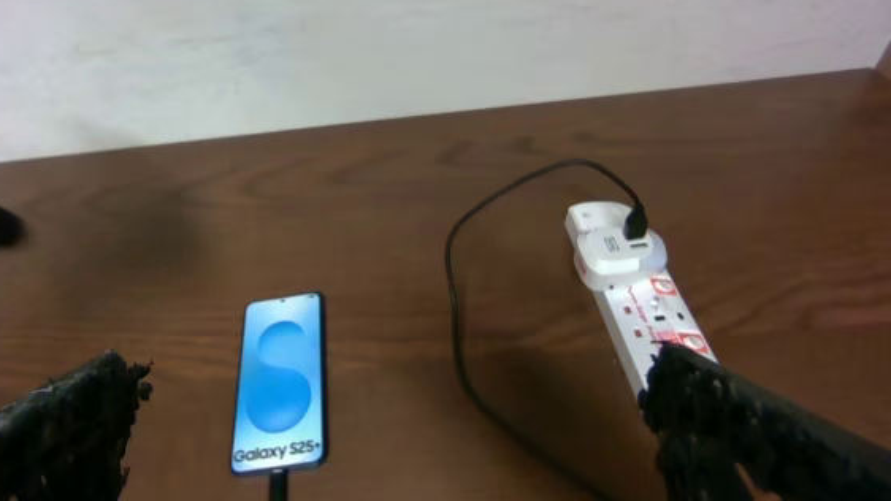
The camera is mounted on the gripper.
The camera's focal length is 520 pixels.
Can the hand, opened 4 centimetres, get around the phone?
no

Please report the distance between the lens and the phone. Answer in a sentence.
From the look of it, the phone is 40.4 centimetres from the camera.

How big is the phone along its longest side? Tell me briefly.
The longest visible dimension of the phone is 15.2 centimetres.

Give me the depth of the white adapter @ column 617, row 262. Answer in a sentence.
In camera coordinates, the white adapter @ column 617, row 262 has a depth of 41.9 centimetres.

